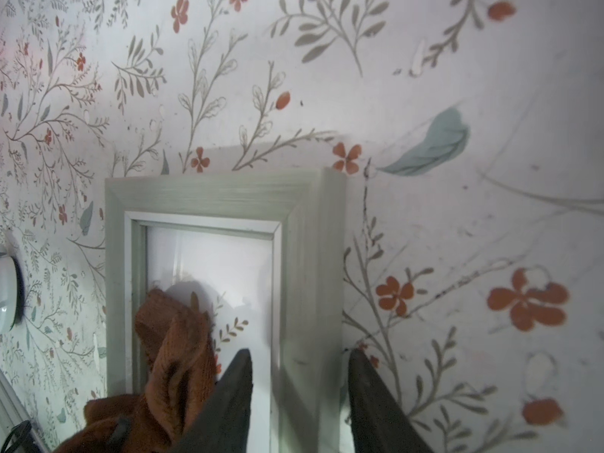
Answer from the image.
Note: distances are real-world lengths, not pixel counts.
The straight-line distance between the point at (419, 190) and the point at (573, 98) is 4.2 cm.
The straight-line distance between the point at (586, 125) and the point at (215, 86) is 14.1 cm.
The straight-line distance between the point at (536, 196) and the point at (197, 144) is 14.4 cm.
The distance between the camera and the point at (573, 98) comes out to 6.6 cm.
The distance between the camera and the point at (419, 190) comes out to 8.5 cm.
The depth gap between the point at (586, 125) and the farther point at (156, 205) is 6.0 cm.
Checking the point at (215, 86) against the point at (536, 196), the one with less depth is the point at (536, 196).
